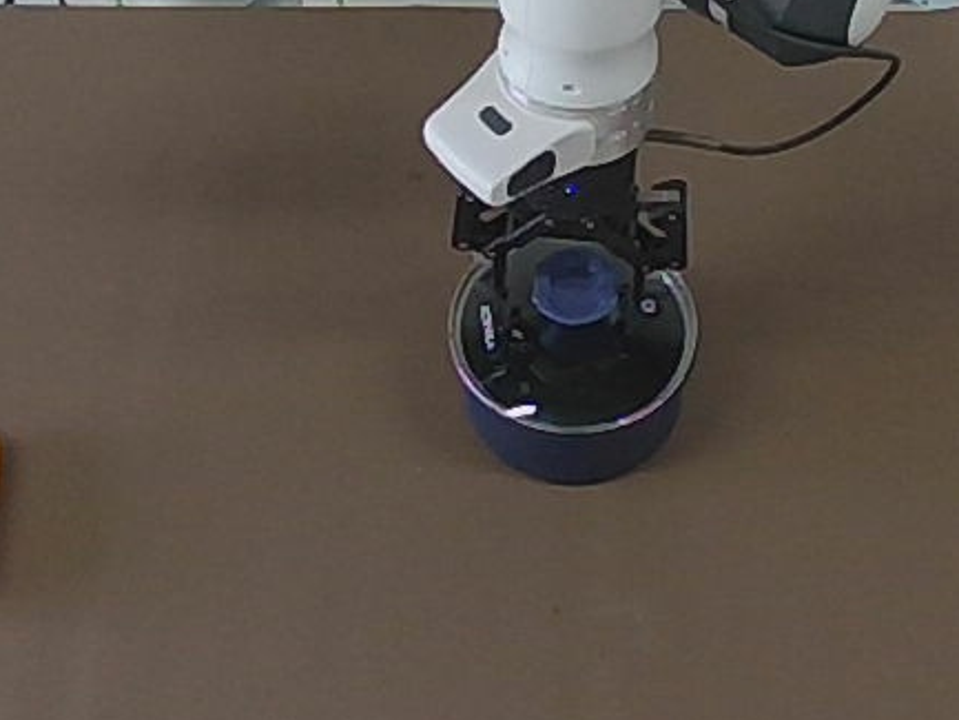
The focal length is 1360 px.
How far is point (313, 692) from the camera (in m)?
0.875
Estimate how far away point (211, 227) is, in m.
1.099
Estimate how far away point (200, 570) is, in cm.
92.2
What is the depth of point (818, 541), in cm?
94.1
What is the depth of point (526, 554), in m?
0.931
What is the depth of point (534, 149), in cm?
72.5
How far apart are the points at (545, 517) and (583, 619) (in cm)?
7.7
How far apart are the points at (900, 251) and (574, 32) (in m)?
0.506
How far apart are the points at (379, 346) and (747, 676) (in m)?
0.361
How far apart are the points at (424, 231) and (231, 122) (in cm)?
20.7
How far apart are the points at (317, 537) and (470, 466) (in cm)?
11.7
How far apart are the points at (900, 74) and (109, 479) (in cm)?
74.0
